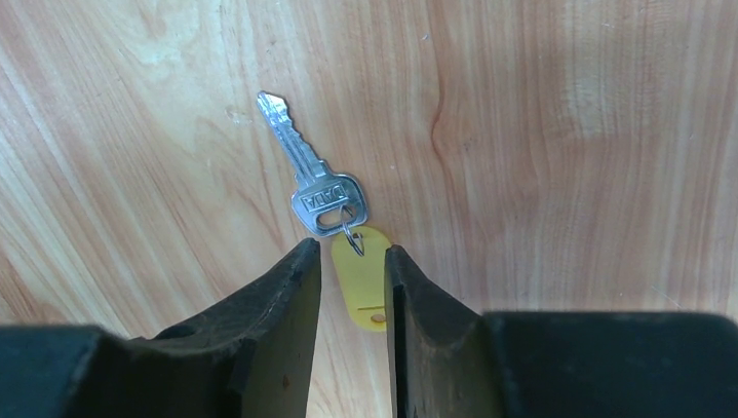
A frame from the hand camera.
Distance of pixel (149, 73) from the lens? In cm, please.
13.5 centimeters.
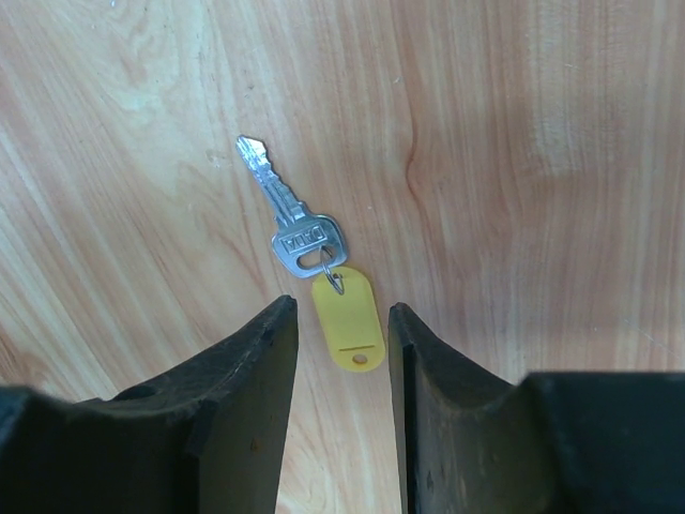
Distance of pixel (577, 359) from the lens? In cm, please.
17.5 centimeters.
